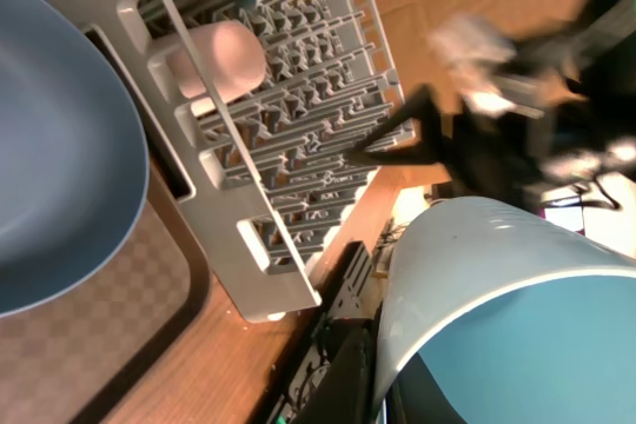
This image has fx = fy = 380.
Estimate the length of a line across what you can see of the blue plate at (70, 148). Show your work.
True size ≈ 17.3 cm
Opposite edges: (70, 25), (70, 287)
Size in the image = 287 - 25 = 262 px
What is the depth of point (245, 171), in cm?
32.1
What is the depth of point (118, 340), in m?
0.296
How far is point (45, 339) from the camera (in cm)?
25.4
